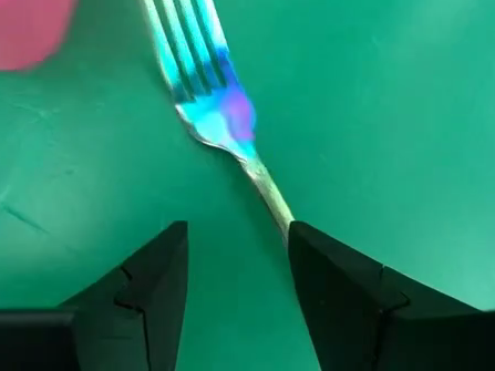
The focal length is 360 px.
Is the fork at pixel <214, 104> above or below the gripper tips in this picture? In the picture, the fork at pixel <214, 104> is above the gripper tips.
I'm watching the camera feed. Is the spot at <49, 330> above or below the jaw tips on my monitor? In the picture, the spot at <49, 330> is below the jaw tips.
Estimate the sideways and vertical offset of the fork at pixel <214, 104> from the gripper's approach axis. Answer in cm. It's 0.8 centimeters to the left and 3.6 centimeters up in the gripper's frame.
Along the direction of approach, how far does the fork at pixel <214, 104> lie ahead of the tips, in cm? The fork at pixel <214, 104>: 2.6 centimeters.
